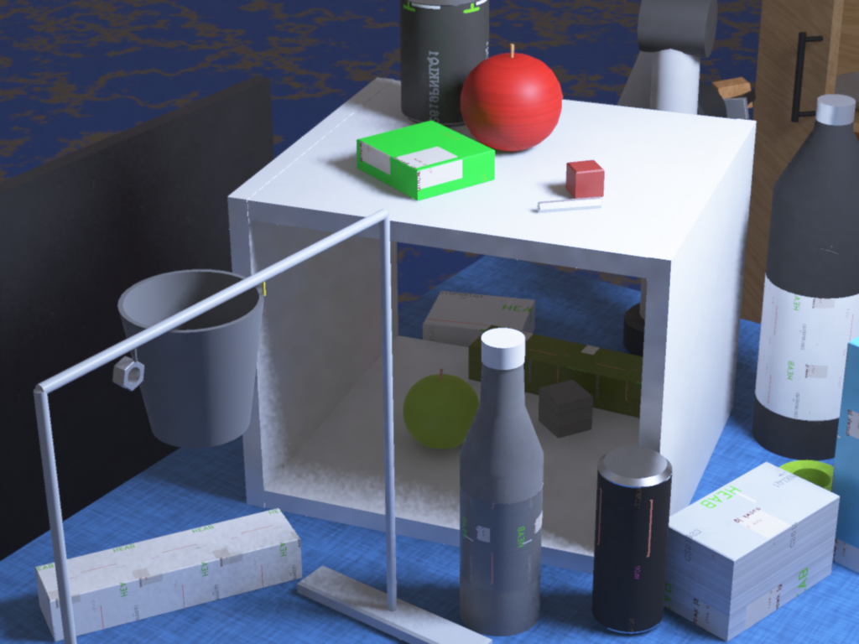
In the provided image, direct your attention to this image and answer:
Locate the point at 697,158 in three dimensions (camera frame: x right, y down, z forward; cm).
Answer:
(21.4, -13.1, 139.4)

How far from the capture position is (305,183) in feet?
4.433

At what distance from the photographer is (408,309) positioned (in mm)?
1777

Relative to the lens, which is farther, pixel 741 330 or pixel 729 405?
pixel 741 330

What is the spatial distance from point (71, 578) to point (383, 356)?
0.300 meters

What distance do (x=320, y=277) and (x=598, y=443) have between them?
278 mm

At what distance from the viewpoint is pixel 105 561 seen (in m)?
1.310

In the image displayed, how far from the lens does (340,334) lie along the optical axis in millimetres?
1544

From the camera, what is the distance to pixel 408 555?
137.9 cm

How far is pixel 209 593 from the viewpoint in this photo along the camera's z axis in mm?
1321

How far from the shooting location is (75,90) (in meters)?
4.604

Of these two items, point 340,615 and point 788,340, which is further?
point 788,340

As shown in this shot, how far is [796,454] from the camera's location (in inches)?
59.20

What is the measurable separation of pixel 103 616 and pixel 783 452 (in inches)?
23.53

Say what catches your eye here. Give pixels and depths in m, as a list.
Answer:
- bottle [501, 498]: 1.231 m
- block [565, 408]: 1.498 m

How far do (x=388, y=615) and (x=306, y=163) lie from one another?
364 millimetres

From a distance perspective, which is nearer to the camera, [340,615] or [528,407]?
[340,615]

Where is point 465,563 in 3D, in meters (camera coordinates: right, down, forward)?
(0.026, 0.176, 1.274)
